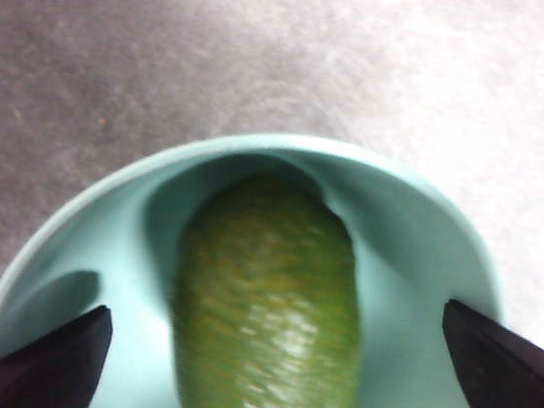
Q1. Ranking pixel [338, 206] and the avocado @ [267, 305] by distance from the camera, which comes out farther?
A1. Pixel [338, 206].

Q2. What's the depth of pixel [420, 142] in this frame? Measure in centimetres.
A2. Approx. 16.2 centimetres.

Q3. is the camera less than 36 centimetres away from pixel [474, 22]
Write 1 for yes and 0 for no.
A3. 1

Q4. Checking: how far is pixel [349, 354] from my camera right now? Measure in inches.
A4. Approx. 4.7 inches.

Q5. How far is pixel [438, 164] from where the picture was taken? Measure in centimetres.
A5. Approx. 16.5 centimetres.

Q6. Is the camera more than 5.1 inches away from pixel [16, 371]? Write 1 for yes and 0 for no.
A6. 0

